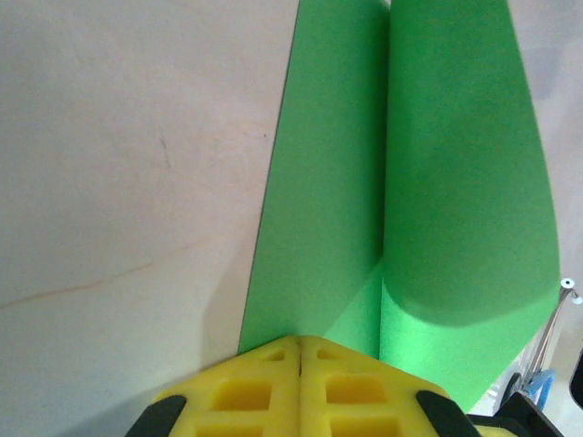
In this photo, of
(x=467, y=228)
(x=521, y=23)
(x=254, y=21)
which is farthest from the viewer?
(x=521, y=23)

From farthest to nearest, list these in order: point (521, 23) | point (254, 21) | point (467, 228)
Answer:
point (521, 23) → point (467, 228) → point (254, 21)

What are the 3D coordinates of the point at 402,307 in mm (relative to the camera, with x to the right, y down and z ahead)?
(31, 25, 102)

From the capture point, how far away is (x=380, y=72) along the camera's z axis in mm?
92

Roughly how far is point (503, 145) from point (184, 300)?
0.244 feet

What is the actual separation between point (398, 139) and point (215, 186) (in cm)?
4.9

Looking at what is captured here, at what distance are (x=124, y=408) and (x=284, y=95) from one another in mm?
65

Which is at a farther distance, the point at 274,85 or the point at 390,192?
the point at 390,192

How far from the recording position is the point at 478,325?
96 mm

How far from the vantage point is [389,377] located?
0.07 metres

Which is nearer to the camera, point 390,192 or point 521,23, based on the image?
point 390,192

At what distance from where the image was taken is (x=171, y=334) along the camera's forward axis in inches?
2.67

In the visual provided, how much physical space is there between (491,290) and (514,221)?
19 mm

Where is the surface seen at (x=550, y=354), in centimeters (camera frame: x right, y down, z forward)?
(34.8, 18.3, 48.3)

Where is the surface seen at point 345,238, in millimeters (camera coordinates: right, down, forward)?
(14, 5, 97)

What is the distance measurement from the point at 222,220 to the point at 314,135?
28 mm

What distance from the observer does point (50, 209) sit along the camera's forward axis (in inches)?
1.96

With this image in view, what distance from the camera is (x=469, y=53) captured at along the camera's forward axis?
76mm

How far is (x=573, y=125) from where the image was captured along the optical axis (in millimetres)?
261

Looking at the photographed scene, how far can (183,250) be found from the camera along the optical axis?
0.215 ft

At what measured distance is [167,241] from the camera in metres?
0.06

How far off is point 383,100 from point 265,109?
0.131 ft
